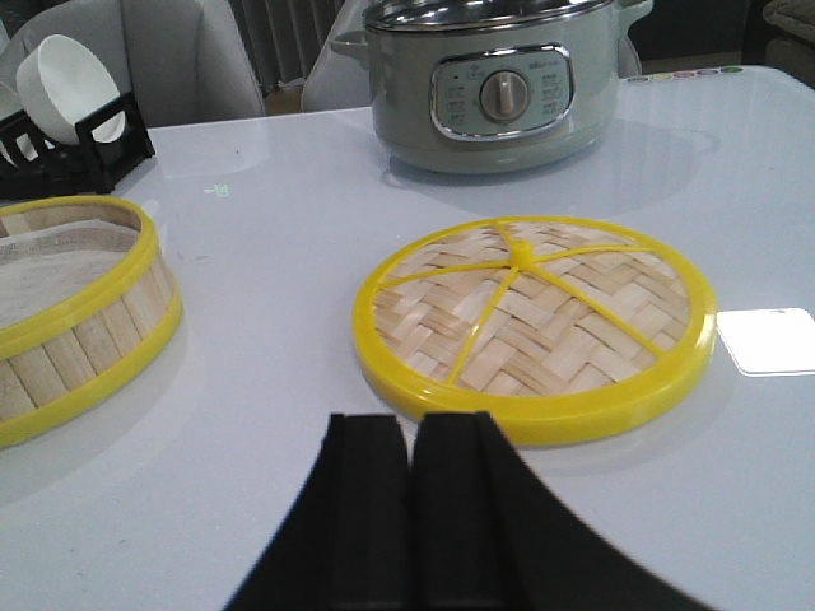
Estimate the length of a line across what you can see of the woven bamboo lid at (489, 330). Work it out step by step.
Actual span ≈ 20.3 cm
Opposite edges: (354, 330), (713, 330)
Span in the image = 713 − 354 = 359 px
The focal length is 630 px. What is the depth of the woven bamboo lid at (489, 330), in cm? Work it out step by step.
Distance from the camera = focal length × actual span ÷ span in the image = 630 × 20.3 ÷ 359 = 35.6 cm
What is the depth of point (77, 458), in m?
0.348
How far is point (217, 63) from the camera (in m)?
0.918
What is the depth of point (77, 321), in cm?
36.2
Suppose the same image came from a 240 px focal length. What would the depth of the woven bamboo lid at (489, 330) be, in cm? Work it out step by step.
Distance from the camera = focal length × actual span ÷ span in the image = 240 × 20.3 ÷ 359 = 13.6 cm
